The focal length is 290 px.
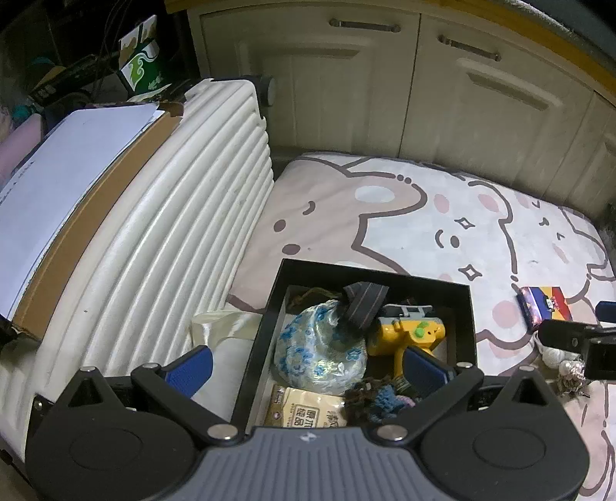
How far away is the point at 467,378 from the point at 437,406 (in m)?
0.021

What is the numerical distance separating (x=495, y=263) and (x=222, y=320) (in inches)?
15.16

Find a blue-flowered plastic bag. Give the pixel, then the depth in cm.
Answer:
(320, 347), 27.7 cm

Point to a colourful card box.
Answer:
[545,306]

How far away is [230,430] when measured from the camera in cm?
6.1

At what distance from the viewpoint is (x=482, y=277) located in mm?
349

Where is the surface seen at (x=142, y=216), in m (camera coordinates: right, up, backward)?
(-0.124, 0.048, -0.188)

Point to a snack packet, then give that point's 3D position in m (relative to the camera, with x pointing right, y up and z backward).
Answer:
(308, 411), at (0.002, -0.117, -0.239)

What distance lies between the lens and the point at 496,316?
31.3cm

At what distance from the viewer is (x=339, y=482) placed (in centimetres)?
4.5

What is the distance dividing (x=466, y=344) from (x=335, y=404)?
0.449 ft

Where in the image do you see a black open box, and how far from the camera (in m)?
[471, 328], 0.239 m

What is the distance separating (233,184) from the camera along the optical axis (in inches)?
13.11

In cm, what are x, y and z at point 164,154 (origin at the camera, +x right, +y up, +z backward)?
(-12.5, 11.1, -21.4)

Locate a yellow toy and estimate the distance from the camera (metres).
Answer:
(408, 335), 0.244 metres

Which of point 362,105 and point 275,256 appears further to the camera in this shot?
point 362,105

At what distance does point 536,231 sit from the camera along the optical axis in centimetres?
40.4

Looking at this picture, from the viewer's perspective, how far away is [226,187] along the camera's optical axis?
316 mm

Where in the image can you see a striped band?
[362, 305]

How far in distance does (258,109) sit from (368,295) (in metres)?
0.304

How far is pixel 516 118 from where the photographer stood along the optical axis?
0.356 meters

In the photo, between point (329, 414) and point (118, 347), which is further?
point (329, 414)

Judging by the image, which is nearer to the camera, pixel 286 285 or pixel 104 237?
pixel 104 237
